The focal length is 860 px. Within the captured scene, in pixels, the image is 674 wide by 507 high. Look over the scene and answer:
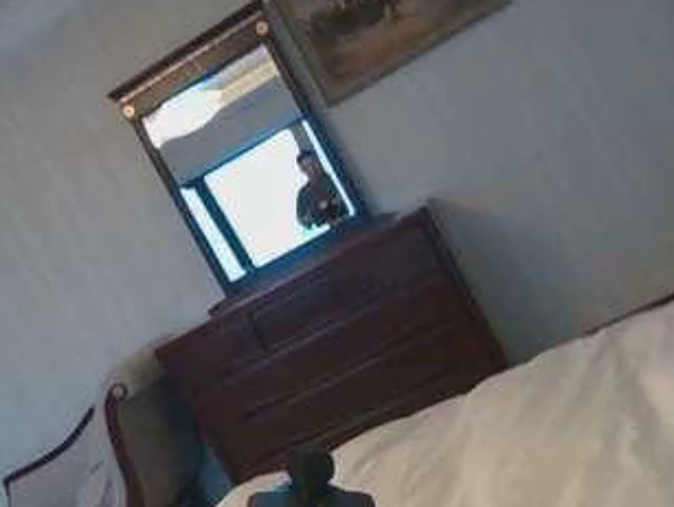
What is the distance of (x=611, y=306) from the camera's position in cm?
350.0

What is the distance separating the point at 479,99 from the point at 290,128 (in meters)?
0.752

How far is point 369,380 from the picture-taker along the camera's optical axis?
316.3 centimetres

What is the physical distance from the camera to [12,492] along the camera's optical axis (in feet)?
12.541

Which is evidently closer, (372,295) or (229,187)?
(372,295)

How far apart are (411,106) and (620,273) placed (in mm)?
1052

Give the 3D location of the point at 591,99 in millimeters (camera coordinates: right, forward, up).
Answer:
(964, 3420, 581)

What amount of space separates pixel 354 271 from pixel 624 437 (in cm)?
205.1

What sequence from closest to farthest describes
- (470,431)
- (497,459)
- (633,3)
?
(497,459)
(470,431)
(633,3)

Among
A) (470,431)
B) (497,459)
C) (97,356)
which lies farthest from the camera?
(97,356)

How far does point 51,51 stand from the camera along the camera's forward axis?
3.638 metres

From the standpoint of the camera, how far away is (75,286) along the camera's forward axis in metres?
3.757

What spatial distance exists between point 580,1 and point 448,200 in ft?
2.904

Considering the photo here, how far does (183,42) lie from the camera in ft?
11.706

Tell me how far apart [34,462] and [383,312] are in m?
1.911

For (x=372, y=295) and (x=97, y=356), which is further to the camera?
(x=97, y=356)

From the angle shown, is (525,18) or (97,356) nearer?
(525,18)

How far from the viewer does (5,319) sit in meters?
3.818

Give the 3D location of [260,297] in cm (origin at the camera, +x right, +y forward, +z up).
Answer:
(-28.8, 317.2, -16.6)

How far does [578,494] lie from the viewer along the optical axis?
3.294ft

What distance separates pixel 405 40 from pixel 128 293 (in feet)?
5.161

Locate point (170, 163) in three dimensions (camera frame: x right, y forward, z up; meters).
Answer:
(-0.705, 3.609, 0.375)

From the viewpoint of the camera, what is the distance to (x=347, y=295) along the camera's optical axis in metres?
3.131
